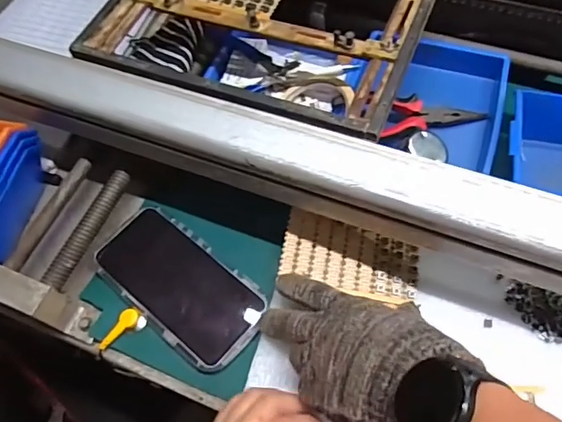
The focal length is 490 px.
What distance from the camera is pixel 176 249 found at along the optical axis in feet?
1.526

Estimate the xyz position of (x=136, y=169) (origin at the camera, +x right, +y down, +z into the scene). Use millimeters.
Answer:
(-145, -42, 501)

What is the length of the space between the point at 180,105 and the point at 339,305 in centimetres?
20.6

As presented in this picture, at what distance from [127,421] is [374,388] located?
406 millimetres

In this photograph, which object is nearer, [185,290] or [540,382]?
[540,382]

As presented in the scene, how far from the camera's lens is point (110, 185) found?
479 millimetres

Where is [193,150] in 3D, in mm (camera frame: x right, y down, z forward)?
(-72, -50, 413)

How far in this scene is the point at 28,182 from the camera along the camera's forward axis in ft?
1.652

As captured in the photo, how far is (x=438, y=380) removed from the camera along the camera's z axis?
0.266 meters

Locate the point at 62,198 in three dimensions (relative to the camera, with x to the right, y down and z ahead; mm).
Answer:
(-211, -13, 488)

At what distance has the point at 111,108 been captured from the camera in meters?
0.437

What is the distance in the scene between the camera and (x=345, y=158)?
367 millimetres

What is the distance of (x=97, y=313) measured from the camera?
0.453 meters

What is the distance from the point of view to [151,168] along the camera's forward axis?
0.488 metres

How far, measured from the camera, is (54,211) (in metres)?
0.481

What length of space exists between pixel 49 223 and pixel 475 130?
0.435 meters

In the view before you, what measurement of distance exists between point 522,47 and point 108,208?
46.6 cm

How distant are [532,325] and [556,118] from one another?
0.733ft

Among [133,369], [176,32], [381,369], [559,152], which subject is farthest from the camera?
[176,32]

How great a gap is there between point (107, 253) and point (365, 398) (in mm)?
284

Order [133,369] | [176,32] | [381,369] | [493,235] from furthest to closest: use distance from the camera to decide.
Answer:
[176,32] → [133,369] → [493,235] → [381,369]

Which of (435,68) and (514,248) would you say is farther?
(435,68)
